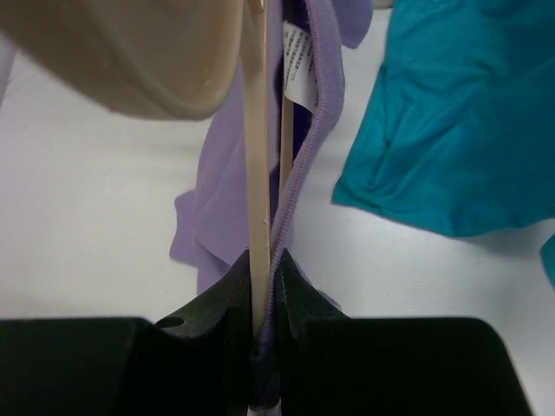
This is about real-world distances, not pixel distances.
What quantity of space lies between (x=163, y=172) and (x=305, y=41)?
20.18 inches

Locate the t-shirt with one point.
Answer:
(323, 95)

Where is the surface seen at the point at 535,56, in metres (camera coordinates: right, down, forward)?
(0.306, -0.184, 0.405)

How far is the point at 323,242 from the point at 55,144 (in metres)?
0.55

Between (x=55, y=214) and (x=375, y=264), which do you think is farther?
(x=55, y=214)

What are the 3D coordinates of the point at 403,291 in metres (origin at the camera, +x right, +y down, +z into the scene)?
(0.174, 0.113, 0.477)

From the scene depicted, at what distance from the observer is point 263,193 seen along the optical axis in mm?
117

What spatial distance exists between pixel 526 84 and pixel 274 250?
402mm

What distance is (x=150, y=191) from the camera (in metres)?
0.59

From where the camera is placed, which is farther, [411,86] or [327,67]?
[411,86]

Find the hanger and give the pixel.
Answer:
[257, 130]

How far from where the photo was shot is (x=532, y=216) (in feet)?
1.17

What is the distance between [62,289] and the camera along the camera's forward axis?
591 mm

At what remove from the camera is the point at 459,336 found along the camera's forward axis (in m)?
0.03

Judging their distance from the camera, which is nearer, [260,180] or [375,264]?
[260,180]

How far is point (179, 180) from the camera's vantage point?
0.59 meters

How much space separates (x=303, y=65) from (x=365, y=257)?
40.2cm

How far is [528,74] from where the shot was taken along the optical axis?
37.3 cm

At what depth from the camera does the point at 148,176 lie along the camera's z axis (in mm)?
601
